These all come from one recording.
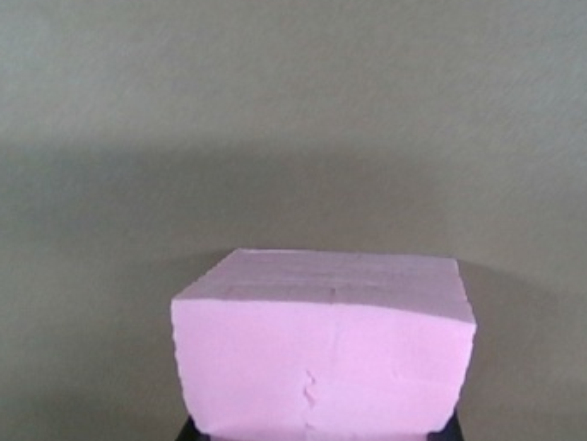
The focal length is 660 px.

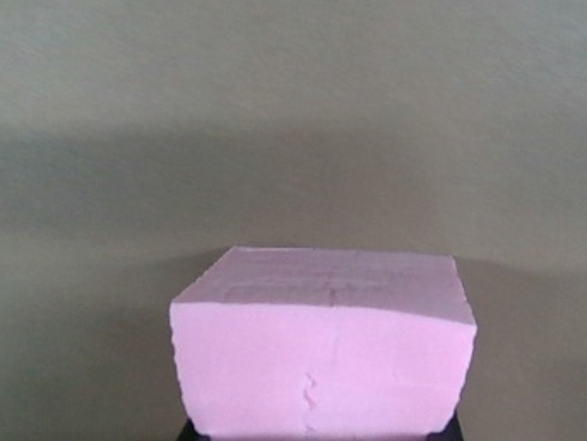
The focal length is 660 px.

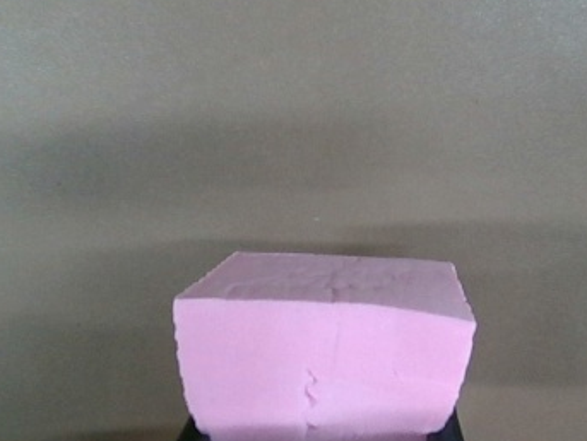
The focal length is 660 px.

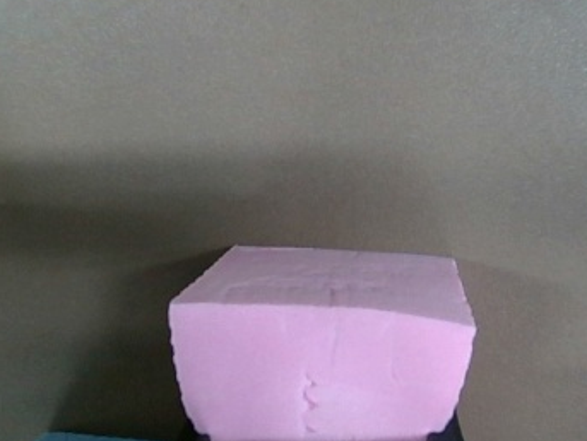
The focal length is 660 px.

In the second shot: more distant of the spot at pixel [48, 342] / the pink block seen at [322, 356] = The spot at pixel [48, 342]
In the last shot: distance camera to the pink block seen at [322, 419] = 13.6 centimeters
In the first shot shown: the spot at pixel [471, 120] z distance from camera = 18.2 centimeters
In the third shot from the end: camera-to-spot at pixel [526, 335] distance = 18.9 centimeters
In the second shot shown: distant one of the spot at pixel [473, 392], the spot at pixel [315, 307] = The spot at pixel [473, 392]
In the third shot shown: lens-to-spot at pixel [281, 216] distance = 24.3 centimeters
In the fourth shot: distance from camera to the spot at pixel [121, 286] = 20.4 centimeters
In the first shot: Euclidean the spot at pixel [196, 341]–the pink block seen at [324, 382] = 2.7 centimeters
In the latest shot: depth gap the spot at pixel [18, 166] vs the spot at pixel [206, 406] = 6.4 centimeters
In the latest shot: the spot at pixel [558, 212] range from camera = 17.9 centimeters
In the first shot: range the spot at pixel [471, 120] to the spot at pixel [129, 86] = 10.0 centimeters
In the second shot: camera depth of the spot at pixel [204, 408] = 13.9 centimeters
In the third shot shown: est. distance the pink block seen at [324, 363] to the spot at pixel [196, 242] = 12.4 centimeters
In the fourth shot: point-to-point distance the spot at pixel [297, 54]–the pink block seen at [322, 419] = 9.9 centimeters
